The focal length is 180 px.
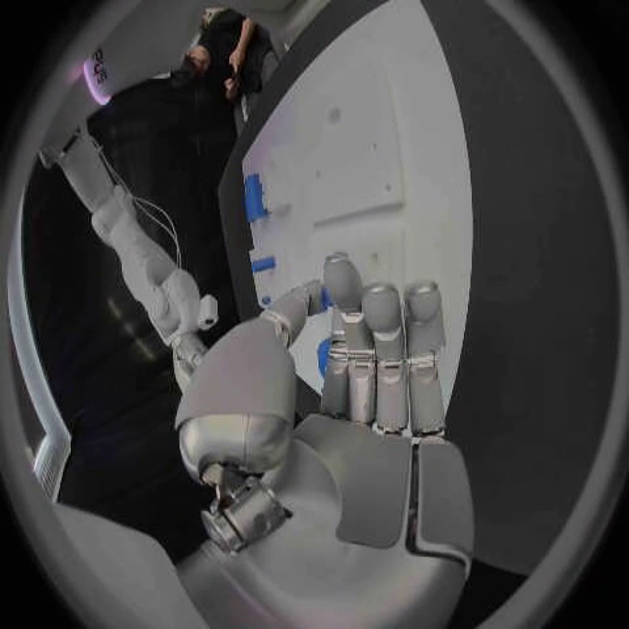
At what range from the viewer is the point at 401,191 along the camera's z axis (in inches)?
4.46

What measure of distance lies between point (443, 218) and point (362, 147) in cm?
8.1

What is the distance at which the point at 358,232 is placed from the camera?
159 mm

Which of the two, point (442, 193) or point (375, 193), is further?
point (375, 193)

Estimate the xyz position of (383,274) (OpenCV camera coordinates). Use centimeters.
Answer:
(5.6, -2.8, 14.5)

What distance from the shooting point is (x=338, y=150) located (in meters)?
0.14

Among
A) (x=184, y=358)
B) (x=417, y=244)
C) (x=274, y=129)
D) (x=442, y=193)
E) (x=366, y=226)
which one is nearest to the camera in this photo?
(x=442, y=193)

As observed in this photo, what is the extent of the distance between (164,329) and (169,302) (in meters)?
0.05

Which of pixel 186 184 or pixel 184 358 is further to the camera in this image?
pixel 186 184

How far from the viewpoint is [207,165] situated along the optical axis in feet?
2.83

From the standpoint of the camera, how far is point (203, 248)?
2.777ft

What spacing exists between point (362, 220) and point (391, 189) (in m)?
0.04

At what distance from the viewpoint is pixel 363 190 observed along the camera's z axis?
135 millimetres

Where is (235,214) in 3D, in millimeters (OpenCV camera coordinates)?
(-223, -220, 428)

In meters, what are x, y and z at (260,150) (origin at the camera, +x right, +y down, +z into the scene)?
(-0.098, -0.227, 0.248)

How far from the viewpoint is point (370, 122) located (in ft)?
0.36

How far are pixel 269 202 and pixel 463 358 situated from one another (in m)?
0.28

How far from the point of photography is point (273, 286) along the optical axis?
0.998 ft

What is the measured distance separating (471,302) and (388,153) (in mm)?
107

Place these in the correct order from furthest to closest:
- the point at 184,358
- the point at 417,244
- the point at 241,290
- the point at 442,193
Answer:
the point at 241,290 > the point at 184,358 > the point at 417,244 > the point at 442,193

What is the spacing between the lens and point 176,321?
0.27 m

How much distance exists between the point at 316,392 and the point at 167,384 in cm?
107.5

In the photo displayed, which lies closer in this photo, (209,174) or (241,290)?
(241,290)
